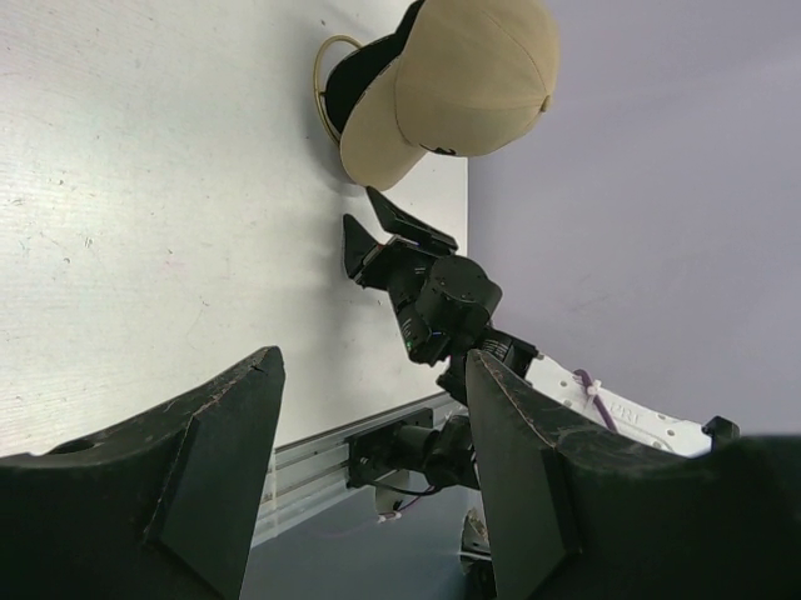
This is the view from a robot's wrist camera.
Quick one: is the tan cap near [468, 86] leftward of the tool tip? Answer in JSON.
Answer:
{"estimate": false}
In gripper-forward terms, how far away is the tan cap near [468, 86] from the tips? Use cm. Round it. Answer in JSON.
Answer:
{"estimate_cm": 36}
